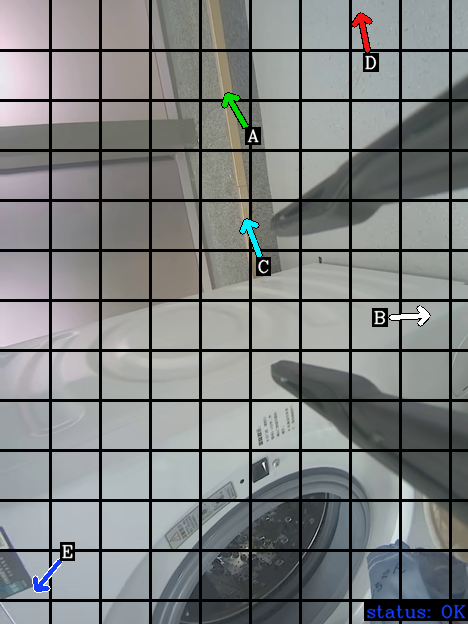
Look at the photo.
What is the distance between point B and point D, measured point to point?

roughly 592 millimetres

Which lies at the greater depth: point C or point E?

point C

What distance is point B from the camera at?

roughly 446 millimetres

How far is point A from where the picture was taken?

roughly 883 millimetres

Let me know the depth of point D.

roughly 576 millimetres

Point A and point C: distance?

roughly 358 millimetres

